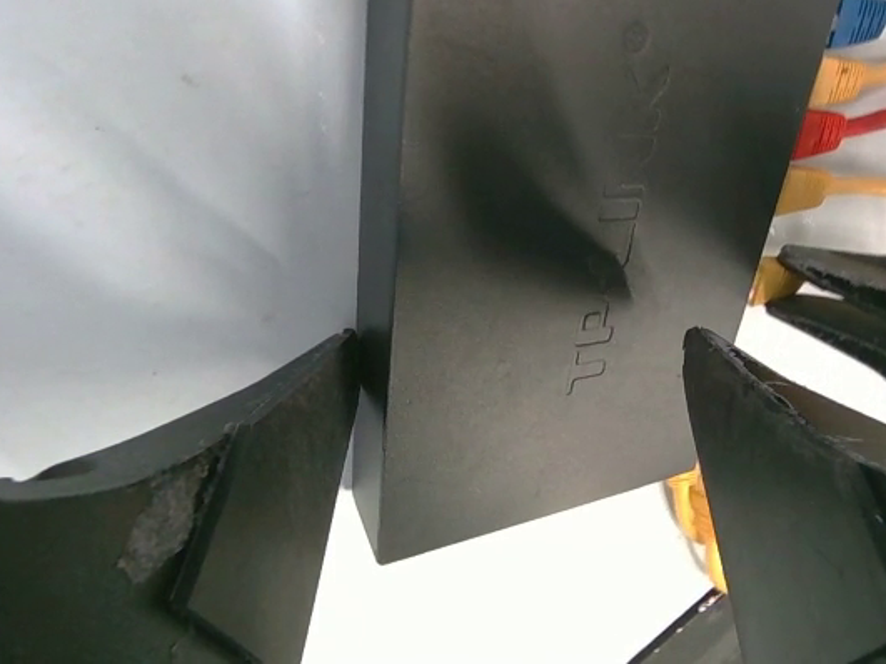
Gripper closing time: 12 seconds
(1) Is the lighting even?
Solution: No, part of the white surface is very bright while shadows fall across other areas.
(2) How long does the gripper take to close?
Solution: 12 seconds
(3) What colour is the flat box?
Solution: Black or dark grey
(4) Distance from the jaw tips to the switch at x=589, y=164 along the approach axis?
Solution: 0.7 inches
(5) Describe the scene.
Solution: A dark, flat box with raised lettering sits between dark gripper fingers, over a white surface. A pale grey panel fills the left side. Blue, orange and red plastic pieces that look like cable ends are along the right edge.
